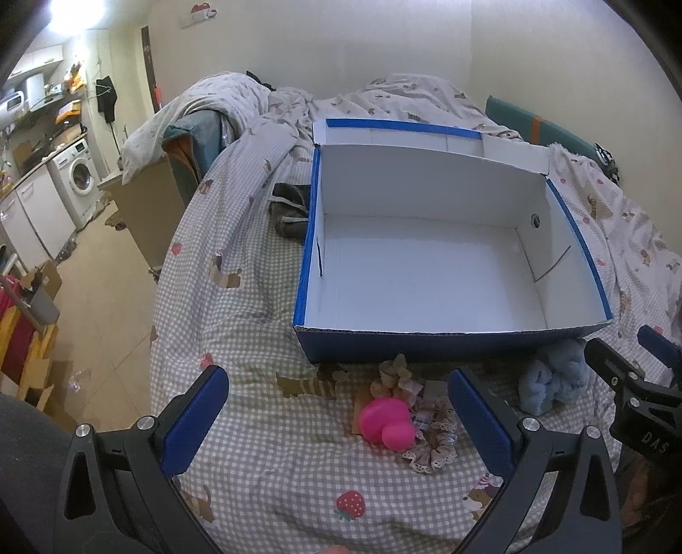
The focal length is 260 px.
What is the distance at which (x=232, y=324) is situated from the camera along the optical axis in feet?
0.990

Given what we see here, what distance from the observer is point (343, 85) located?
48.99 inches

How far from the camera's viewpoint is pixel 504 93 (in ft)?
3.398

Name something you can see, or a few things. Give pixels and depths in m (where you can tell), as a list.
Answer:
- open blue cardboard box (448, 338): 0.178 m
- checked sheet (264, 468): 0.181 m
- beige lace scrunchie (433, 447)
- beige frilly scrunchie (394, 375): 0.225 m
- dark garment (292, 209): 0.426 m
- washing machine (79, 177)

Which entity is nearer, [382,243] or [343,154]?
[343,154]

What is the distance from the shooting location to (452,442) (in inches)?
7.69

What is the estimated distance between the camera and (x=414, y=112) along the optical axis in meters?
0.968

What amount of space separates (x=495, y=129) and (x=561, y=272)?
1.010 metres

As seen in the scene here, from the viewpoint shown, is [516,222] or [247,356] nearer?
[247,356]

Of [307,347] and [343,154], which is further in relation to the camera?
[343,154]

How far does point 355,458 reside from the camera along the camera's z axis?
189mm

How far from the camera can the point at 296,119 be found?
0.894 meters

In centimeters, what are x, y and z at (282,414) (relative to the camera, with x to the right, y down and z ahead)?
(-5.5, 12.2, 23.3)

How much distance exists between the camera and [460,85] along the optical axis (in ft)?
4.087

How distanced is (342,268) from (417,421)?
208 millimetres

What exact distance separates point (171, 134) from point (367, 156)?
0.380 metres

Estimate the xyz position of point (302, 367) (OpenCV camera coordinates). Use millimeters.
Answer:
(-37, 81, 264)

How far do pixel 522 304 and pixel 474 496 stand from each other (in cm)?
26.5
